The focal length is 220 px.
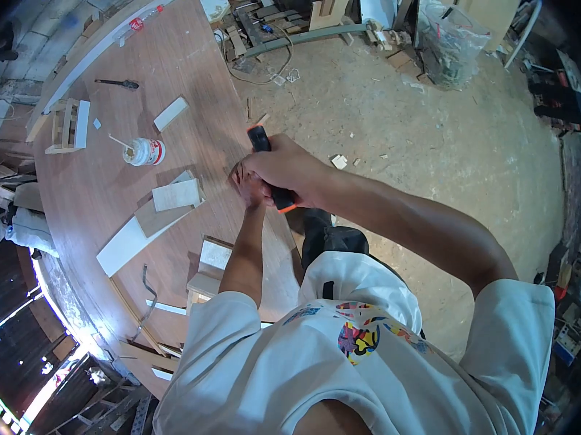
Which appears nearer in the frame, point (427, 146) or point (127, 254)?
point (127, 254)

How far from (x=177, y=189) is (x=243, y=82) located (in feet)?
3.36

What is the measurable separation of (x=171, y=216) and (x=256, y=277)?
1.227ft

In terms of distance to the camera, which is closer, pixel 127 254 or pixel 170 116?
pixel 170 116

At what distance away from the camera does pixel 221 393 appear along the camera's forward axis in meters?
0.17

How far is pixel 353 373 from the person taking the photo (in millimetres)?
167

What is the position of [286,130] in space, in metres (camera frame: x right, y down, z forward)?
(-0.022, -0.526, 1.280)

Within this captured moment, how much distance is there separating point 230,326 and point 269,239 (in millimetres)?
385

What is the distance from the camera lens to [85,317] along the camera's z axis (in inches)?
64.93

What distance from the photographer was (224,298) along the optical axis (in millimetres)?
319

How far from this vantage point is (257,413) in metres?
0.15

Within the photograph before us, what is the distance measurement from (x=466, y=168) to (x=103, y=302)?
97.40 inches

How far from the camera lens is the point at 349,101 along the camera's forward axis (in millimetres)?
1234

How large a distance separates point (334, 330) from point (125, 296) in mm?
880

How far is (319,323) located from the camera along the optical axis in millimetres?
260

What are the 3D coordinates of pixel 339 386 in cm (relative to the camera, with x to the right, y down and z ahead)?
(4.6, 14.9, 15.3)

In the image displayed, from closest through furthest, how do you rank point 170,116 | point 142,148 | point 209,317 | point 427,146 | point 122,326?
point 209,317, point 142,148, point 170,116, point 122,326, point 427,146

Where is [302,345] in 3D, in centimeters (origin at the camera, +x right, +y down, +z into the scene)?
(1.4, 14.4, 22.1)

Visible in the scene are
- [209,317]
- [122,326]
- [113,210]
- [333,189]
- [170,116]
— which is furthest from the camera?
[122,326]

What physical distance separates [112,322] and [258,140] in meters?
1.14

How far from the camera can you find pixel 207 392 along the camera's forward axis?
0.524 feet

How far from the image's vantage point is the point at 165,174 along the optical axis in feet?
1.99
